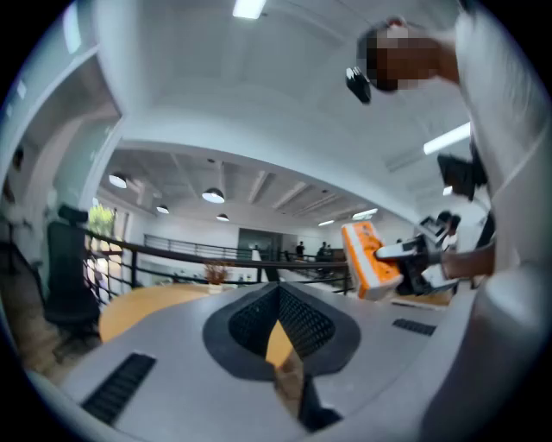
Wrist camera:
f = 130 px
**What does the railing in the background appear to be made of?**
The railing appears to be made of metal.

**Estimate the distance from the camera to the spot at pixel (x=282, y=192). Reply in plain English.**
About 4.79 metres from the camera.

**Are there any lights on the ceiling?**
Yes, there are several lights on the ceiling.

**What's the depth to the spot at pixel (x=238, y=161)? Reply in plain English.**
1.28 metres.

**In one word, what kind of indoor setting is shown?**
Office

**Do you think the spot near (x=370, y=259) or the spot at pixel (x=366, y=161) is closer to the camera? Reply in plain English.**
That would be the spot near (x=370, y=259).

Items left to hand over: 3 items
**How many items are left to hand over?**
3 items

